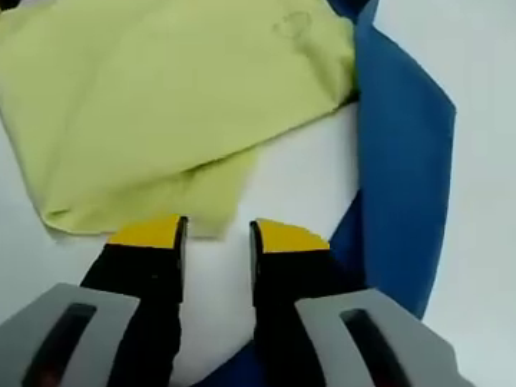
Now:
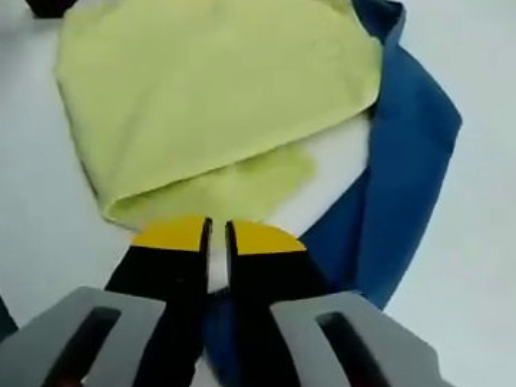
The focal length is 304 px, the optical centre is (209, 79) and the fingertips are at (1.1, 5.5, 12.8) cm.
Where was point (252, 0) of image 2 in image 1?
out of view
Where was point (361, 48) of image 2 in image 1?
[330, 30]
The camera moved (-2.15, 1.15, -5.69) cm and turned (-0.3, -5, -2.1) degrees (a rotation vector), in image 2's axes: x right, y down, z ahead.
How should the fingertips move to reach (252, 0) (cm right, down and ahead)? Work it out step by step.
Same point in image 1: out of view, so can't triangulate
Depth ~ 32.3 cm
Right of the camera ~ 4.8 cm
Down from the camera ~ -8.6 cm
From the fingertips = (right, down, depth) - fingertips = (4.8, -8.6, 32.3) - (1.1, 5.5, 12.8) = (3.7, -14.1, 19.5) cm
Is that point where the fingertips would close? no
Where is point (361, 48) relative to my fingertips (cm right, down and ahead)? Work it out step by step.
Same point in image 1: (330, 30)
Lens distortion: too large to triangulate
Depth ~ 25.4 cm
Right of the camera ~ 14.0 cm
Down from the camera ~ -2.9 cm
From the fingertips = (right, down, depth) - fingertips = (14.0, -2.9, 25.4) - (1.1, 5.5, 12.8) = (12.9, -8.4, 12.6) cm
Is that point where the fingertips would close? no
